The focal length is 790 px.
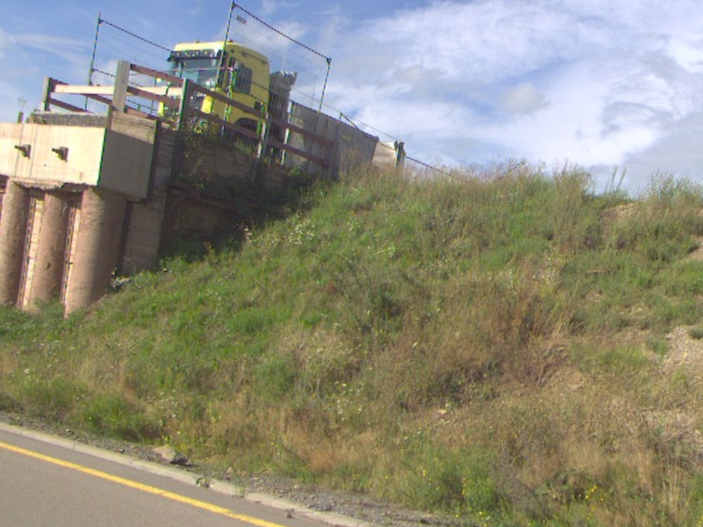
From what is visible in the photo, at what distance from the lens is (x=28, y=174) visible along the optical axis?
66.6 ft

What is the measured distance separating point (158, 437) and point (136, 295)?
7.85 metres

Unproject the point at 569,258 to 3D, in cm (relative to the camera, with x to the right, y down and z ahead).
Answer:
(410, -12, 1453)

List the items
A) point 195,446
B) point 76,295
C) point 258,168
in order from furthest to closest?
point 258,168 → point 76,295 → point 195,446

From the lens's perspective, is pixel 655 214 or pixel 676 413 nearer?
pixel 676 413

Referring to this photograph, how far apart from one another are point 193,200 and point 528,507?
1480cm

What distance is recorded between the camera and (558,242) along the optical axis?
51.2 feet

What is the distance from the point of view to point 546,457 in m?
6.93

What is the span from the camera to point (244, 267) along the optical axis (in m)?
18.1

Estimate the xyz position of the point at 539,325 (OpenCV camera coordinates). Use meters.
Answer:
(2.88, 0.89, 11.79)

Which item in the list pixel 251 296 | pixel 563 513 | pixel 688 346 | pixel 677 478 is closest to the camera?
pixel 563 513

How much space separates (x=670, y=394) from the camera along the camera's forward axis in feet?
31.6

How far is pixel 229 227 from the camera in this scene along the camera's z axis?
20.7 m

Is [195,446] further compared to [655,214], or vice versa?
[655,214]

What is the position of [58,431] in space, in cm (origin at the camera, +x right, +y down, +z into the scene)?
(-349, 199, 1007)

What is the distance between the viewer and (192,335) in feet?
51.2

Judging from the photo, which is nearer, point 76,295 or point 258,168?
point 76,295

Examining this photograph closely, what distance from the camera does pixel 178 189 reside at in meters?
19.7

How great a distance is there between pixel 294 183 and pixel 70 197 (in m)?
5.53

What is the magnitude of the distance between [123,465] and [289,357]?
17.2 ft

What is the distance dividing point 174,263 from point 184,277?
0.97 meters

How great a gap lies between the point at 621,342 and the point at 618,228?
13.0 ft

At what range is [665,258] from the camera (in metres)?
13.8
